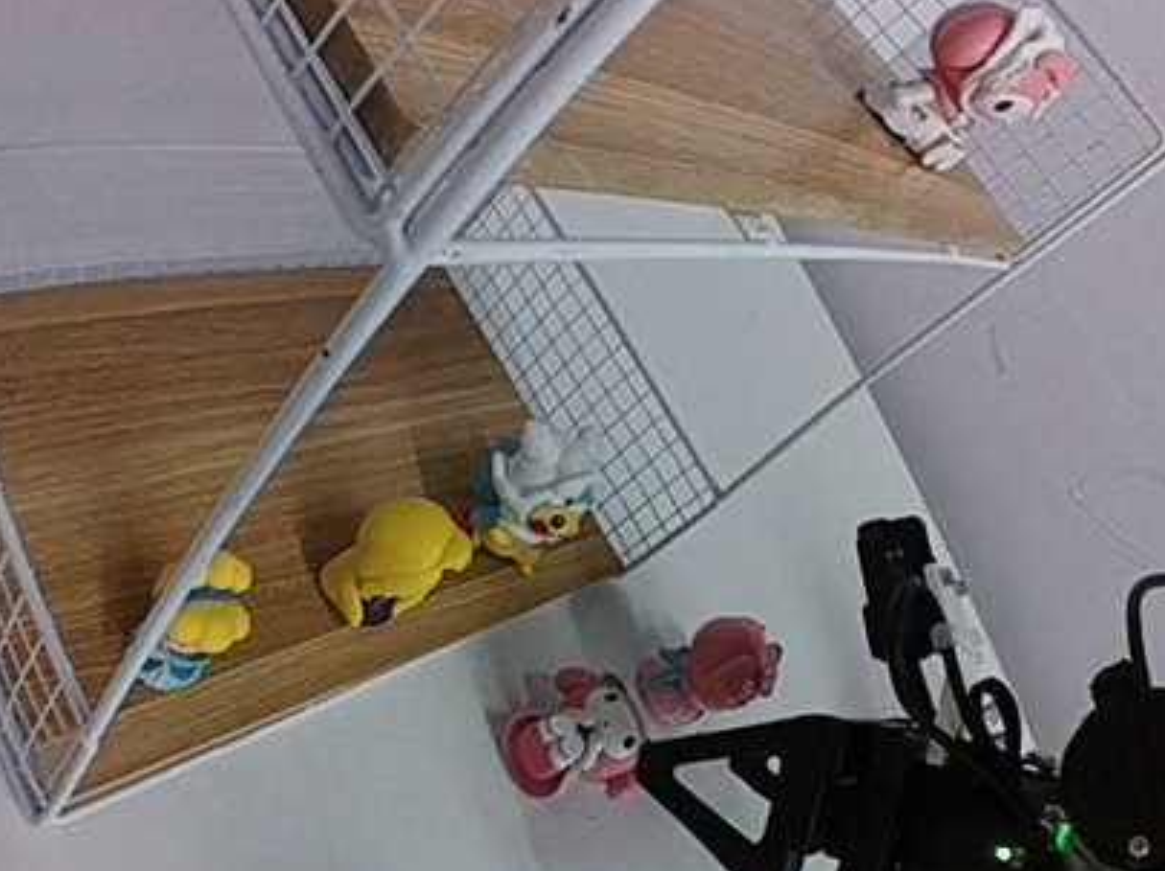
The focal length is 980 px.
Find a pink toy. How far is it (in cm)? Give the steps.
Location: (726, 665)
Edge pixels: (698, 633), (721, 707)
Size in pixels = √((721 - 698)² + (707 - 633)²) = 77 px
True size ≈ 3.5 cm
Depth = focal length × true size / size in pixels = 980 × 3.5 / 77 = 44.5 cm
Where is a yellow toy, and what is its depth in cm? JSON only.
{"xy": [217, 622], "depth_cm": 26.5}
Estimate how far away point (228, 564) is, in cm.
26.7
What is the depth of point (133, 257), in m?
0.367
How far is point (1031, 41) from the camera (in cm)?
23.4
